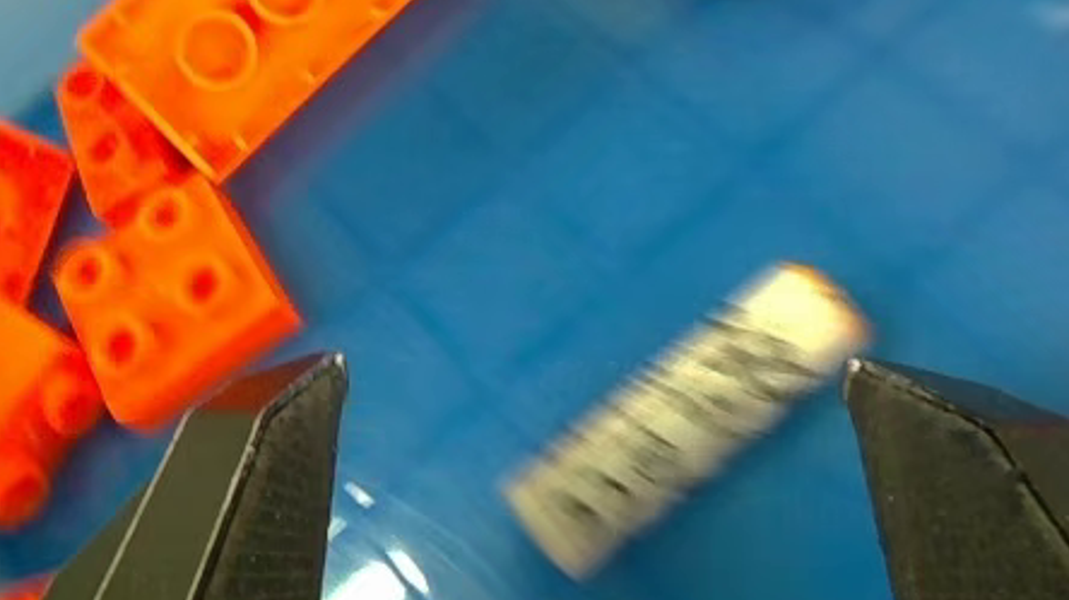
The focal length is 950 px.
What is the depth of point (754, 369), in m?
0.125
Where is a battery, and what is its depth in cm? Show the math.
Location: (682, 422)
Edges: (532, 539), (842, 290)
Apparent size = √((842 - 532)² + (539 - 290)²) = 398 px
Actual size ≈ 5.3 cm
Distance from the camera = focal length × actual size / apparent size = 950 × 5.3 / 398 = 12.7 cm
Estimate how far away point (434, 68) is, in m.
0.162
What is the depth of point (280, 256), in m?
0.156
